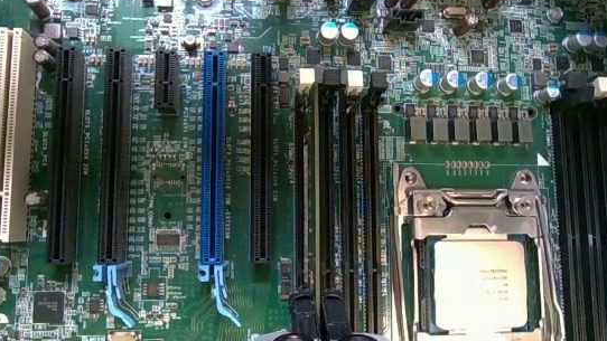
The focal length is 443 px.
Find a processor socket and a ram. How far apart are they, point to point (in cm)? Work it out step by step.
Processor socket: at (481, 281), depth ~ 19.2 cm
Ram: at (318, 202), depth ~ 19.0 cm
Difference in the image plane ~ 7.9 cm
Depth difference = 19.2 - 19.0 = 0.2 cm
Total distance = sqrt(difference in the image plane**2 + depth difference**2) = sqrt(7.9**2 + 0.2**2) = 7.9 cm
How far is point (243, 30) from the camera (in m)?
0.200
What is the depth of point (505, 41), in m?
0.213
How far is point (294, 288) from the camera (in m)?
0.191
